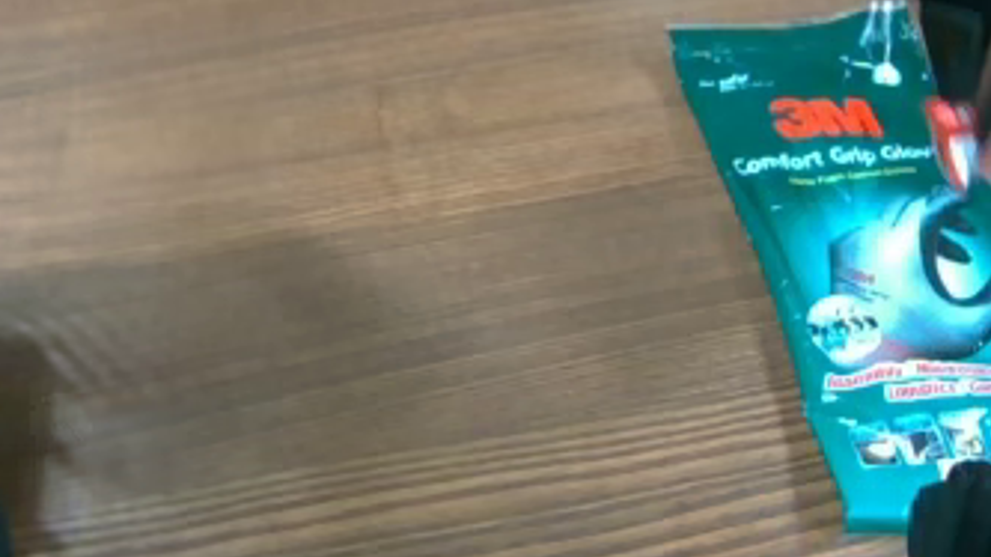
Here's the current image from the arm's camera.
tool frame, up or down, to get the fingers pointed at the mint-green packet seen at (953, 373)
Move the gripper down.

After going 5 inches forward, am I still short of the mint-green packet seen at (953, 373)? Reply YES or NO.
YES

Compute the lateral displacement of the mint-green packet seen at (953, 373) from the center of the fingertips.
Roughly 0.194 metres right.

